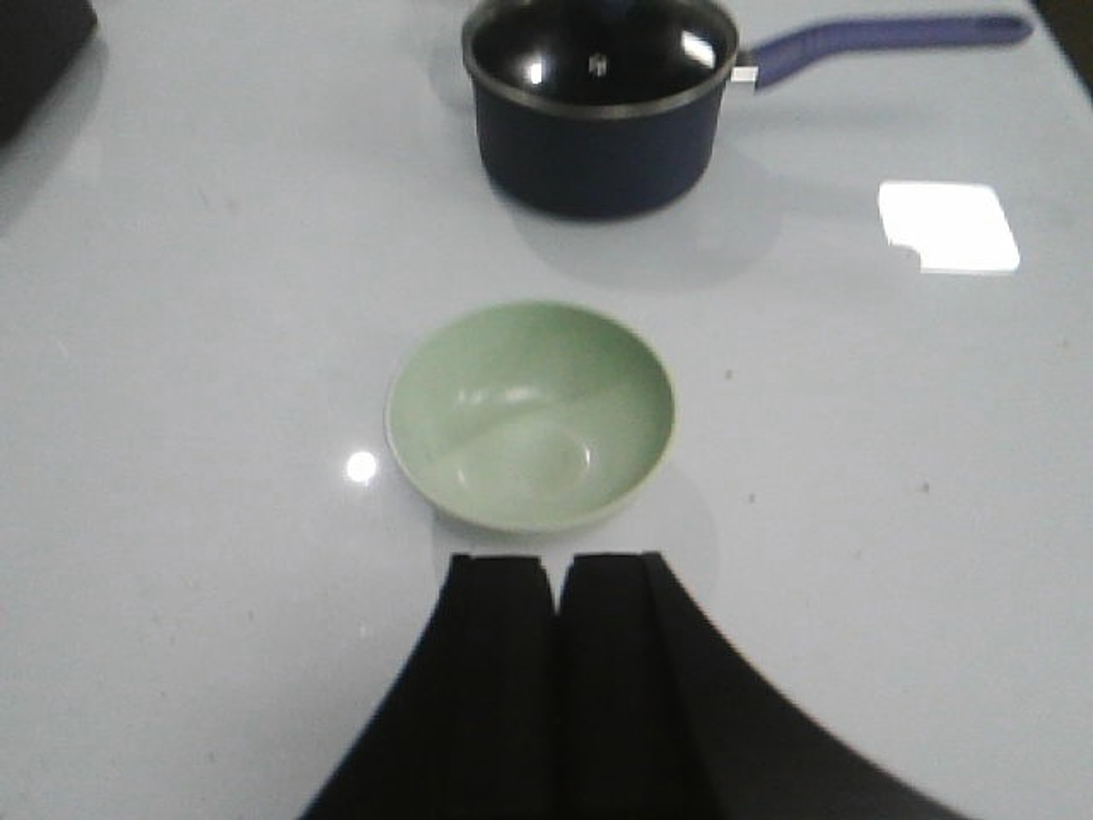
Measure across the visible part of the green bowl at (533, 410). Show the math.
Real span ~ 13.3 cm
Edge pixels: (386, 416), (673, 416)
Span in pixels = 673 - 386 = 287 px
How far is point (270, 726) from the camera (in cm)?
35.6
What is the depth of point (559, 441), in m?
0.444
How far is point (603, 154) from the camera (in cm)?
50.1
